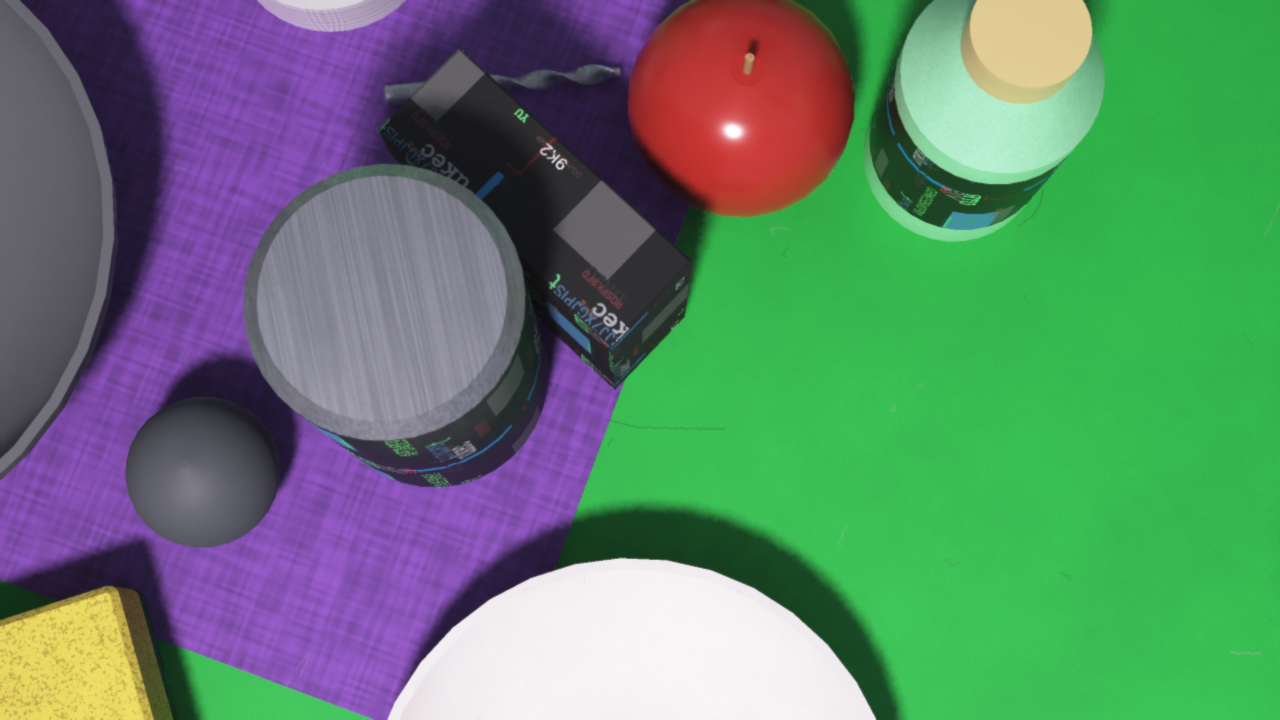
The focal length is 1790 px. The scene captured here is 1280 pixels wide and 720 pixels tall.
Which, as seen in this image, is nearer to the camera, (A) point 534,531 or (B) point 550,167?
(B) point 550,167

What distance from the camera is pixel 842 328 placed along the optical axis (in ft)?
1.772

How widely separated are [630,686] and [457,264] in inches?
6.25

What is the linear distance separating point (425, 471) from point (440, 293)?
0.081 m

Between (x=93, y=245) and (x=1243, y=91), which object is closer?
(x=93, y=245)

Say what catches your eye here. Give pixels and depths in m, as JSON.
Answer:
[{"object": "box", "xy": [549, 217], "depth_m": 0.464}, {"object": "bottle", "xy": [981, 112], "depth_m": 0.456}]

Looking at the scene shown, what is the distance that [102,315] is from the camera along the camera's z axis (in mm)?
493

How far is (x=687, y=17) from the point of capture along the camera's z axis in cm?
50.0

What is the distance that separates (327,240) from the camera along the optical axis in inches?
16.42

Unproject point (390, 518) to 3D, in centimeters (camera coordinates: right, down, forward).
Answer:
(-7.4, 4.7, 52.8)

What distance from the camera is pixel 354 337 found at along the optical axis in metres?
0.413

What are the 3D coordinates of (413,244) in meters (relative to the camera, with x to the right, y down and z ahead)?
(-0.053, -0.027, 0.417)

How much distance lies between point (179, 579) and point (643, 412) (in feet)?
0.476

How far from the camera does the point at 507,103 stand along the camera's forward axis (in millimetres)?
469

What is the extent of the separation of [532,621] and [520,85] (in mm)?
162

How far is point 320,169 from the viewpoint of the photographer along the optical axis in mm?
546

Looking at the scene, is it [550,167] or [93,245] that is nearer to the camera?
[550,167]

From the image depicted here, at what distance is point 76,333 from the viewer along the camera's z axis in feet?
1.675
